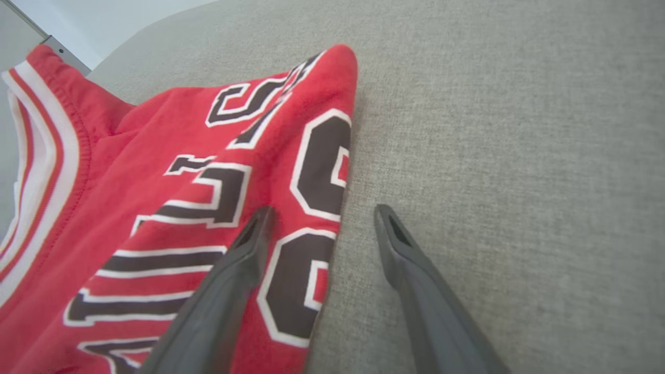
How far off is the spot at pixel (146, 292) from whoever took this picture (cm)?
around 9 cm
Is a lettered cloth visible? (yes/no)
yes
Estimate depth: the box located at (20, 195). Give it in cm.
not found
